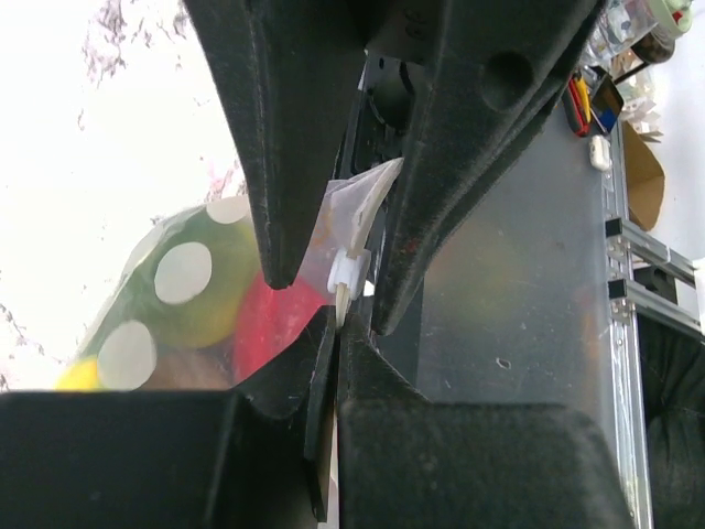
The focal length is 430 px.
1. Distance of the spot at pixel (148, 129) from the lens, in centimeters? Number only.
35.5
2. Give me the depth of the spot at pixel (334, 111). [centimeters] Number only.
12.2
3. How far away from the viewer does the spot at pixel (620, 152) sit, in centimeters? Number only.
83.0
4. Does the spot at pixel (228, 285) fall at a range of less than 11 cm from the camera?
No
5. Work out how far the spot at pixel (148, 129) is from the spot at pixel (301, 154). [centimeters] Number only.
30.4
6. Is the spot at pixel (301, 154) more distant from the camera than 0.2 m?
No
